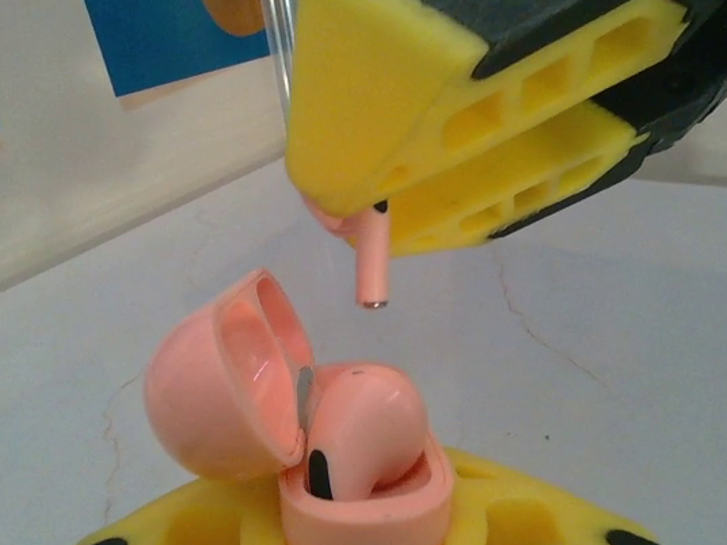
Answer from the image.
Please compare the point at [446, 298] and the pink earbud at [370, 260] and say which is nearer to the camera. The nearer to the camera, of the point at [446, 298] and the pink earbud at [370, 260], is the pink earbud at [370, 260].
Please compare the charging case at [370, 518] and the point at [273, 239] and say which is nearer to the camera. The nearer to the camera, of the charging case at [370, 518] and the point at [273, 239], is the charging case at [370, 518].
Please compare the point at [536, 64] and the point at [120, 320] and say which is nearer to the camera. The nearer to the camera, of the point at [536, 64] and the point at [120, 320], is the point at [536, 64].
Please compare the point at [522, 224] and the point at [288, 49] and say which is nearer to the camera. The nearer to the camera, of the point at [522, 224] and the point at [288, 49], is the point at [522, 224].
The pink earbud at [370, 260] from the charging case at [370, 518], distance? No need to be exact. The direct distance between the pink earbud at [370, 260] and the charging case at [370, 518] works out to 47 mm.
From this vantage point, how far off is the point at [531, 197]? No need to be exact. The depth at the point at [531, 197] is 117 mm.
